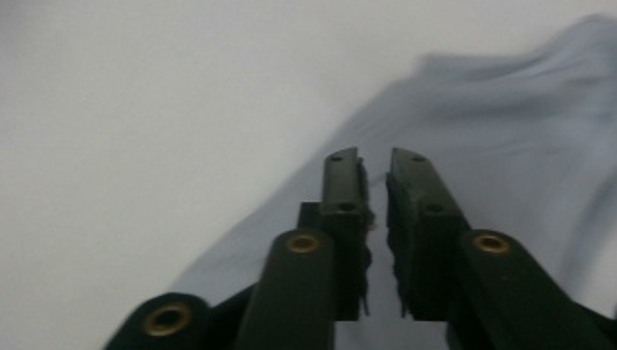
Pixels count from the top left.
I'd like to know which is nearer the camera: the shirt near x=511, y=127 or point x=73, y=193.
shirt near x=511, y=127
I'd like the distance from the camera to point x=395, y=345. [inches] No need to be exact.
6
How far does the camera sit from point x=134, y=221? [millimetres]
211
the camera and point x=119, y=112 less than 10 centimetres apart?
No.
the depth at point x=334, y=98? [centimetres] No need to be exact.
22
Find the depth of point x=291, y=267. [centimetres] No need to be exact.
7
